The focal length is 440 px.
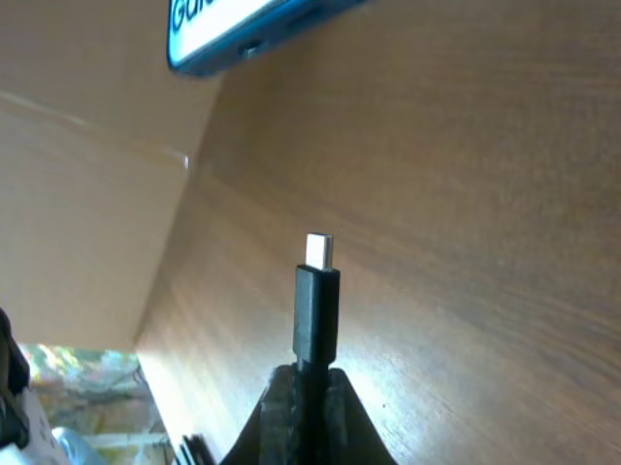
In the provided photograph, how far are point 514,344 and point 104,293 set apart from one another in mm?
765

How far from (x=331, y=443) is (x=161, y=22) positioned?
2.732 feet

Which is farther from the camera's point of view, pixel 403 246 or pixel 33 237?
pixel 33 237

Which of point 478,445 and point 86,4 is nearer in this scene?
point 478,445

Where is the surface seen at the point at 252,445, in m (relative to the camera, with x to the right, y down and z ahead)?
(-0.008, 0.030, 0.062)

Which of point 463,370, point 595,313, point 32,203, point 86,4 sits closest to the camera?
point 595,313

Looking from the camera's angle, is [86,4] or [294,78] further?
[86,4]

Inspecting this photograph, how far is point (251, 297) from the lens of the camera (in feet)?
1.85

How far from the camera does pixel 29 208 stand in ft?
2.44

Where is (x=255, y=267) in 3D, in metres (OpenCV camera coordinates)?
(-0.071, 0.045, 0.574)

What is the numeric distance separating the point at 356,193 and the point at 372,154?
43 millimetres

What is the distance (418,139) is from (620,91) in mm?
159

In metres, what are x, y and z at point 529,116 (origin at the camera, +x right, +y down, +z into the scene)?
(0.158, -0.084, 0.314)

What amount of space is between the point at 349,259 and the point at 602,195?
0.22 metres

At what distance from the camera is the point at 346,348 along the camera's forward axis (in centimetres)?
40.6

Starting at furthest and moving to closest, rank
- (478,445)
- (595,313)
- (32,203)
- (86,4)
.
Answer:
(32,203)
(86,4)
(478,445)
(595,313)

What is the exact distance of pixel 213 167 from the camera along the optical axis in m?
0.76

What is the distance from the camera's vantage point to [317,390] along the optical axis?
0.09 meters

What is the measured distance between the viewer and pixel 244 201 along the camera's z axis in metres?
0.64

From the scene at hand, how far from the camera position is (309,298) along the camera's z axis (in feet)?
0.29

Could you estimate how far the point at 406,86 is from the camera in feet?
1.40

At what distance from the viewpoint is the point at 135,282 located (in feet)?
2.83

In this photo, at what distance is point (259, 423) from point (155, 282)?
2.799 ft
